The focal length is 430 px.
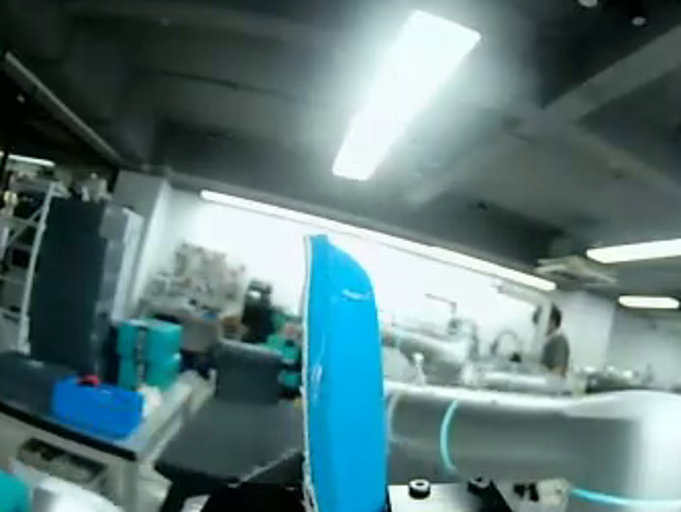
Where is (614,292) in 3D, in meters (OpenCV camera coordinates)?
(3.752, 0.441, 5.045)

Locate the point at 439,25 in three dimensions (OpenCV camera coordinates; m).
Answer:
(0.414, -1.002, 1.639)

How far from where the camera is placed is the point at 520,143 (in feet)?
9.55

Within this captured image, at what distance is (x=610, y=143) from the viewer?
2.48 metres

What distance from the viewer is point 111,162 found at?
477.1cm

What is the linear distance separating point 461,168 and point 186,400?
2705mm

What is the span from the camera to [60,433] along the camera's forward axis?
115.6 cm

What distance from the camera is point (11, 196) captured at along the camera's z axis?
3.47 metres

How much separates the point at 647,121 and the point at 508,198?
195.1 centimetres

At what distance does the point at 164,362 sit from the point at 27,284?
2.25 m

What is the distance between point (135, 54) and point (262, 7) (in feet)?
5.74

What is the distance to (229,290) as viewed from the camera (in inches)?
181.10

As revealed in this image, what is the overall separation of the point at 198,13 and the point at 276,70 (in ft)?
3.13

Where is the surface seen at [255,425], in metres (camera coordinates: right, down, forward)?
(-0.383, 0.749, 1.796)

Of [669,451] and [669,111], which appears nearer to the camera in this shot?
[669,451]

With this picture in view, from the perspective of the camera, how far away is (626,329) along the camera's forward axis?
4824 mm

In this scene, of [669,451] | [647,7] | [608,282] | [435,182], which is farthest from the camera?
[608,282]

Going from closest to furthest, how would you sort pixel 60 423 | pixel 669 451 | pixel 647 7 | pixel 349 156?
pixel 669 451 < pixel 60 423 < pixel 647 7 < pixel 349 156

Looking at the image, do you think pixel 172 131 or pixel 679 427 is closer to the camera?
pixel 679 427

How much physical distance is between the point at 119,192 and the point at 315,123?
8.638 ft

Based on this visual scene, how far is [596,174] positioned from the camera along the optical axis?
315.6 centimetres

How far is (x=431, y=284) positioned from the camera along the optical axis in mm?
4981

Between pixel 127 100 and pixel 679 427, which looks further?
pixel 127 100
